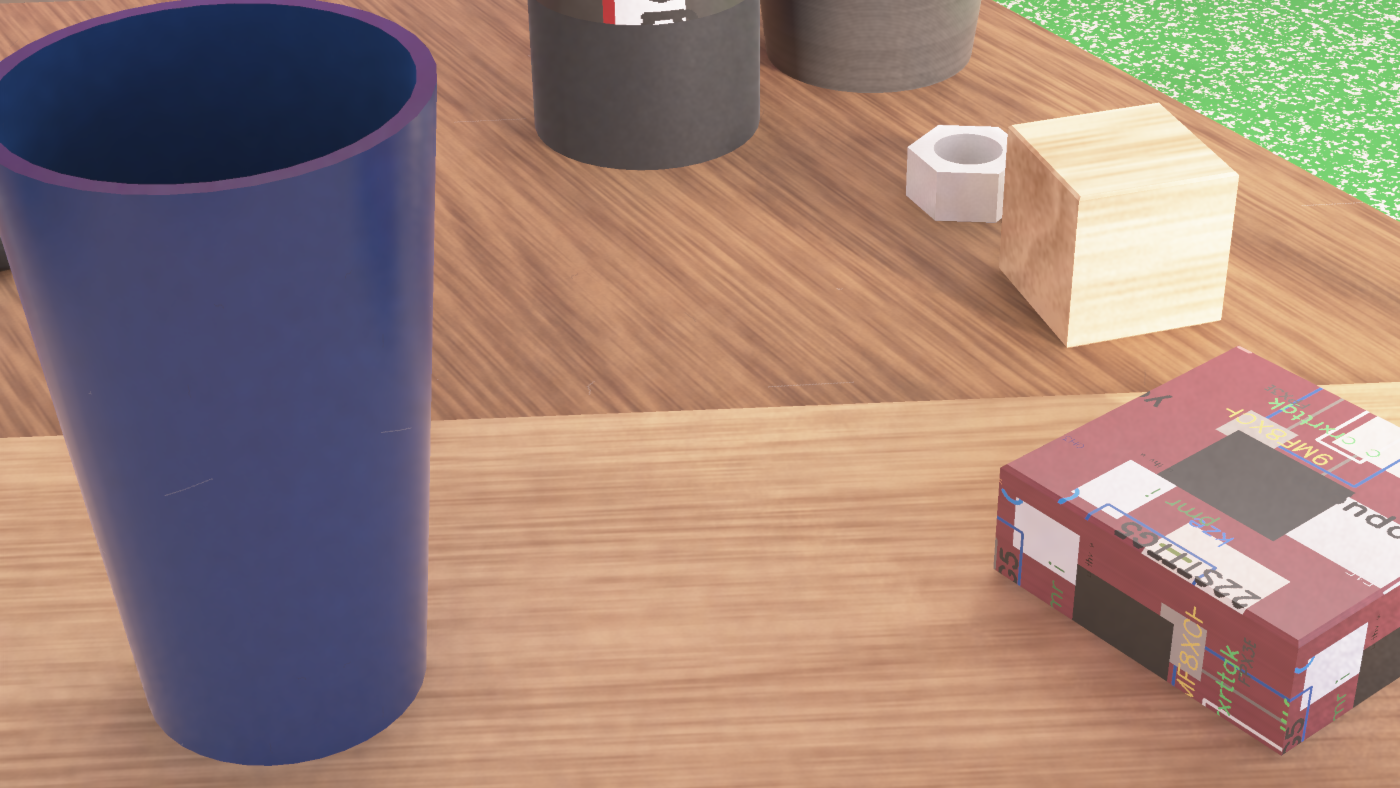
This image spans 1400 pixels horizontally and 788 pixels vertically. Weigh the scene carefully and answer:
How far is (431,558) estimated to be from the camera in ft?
1.389

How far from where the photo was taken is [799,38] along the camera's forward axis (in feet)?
2.043

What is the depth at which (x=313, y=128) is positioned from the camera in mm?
370

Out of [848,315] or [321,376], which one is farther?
[848,315]

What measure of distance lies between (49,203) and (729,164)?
0.965ft

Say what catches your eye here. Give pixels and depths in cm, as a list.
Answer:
- nut (958, 173): 55.5 cm
- cube (1116, 223): 49.7 cm

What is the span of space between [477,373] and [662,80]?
108 mm

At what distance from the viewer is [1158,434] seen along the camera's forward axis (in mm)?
411

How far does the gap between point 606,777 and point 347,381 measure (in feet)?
0.268

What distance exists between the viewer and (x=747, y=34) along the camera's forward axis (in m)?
0.585

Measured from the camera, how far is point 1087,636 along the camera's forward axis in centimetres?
40.1

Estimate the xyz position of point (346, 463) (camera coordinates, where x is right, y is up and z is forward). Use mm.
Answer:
(-53, -10, 346)

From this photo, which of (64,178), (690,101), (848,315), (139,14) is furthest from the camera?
(690,101)

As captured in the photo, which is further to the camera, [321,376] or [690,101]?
[690,101]

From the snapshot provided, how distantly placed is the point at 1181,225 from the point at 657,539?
15.0 cm

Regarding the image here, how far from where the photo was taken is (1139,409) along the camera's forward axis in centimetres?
41.8

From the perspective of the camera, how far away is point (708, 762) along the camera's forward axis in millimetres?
375

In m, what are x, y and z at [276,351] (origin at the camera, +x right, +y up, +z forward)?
(-0.060, 0.006, 0.327)
